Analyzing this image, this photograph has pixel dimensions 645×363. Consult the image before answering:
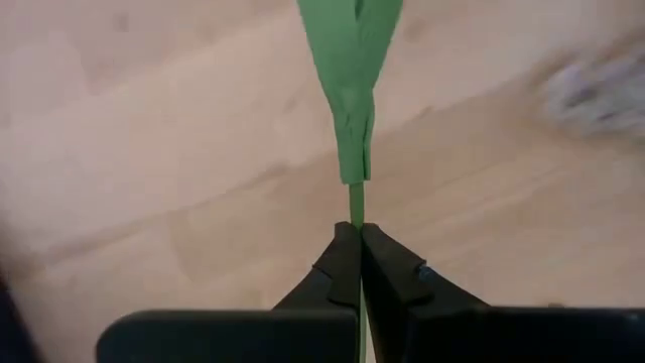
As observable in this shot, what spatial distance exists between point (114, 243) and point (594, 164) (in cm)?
32.0

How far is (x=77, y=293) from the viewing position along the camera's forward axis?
0.22m

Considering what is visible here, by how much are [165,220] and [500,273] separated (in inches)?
8.87

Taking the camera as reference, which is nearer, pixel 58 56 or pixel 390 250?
pixel 390 250

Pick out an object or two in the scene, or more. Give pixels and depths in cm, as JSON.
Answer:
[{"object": "leaf", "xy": [351, 61], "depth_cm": 9.6}]

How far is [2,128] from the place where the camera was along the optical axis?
21.1 centimetres

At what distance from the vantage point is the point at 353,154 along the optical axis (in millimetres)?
103

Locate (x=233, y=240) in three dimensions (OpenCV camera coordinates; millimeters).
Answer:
(-61, 37, 216)

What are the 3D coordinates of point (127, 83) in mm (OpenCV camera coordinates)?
(-127, -65, 208)

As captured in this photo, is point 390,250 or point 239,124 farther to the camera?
point 239,124

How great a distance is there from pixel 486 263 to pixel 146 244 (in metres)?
0.23

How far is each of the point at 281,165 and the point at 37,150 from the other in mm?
161

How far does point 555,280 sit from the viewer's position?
0.21 m

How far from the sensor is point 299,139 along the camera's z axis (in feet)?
0.69

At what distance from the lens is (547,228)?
212 mm

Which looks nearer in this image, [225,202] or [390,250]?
[390,250]

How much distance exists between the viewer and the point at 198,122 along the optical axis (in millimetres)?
209

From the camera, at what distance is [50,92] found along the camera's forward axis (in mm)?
209
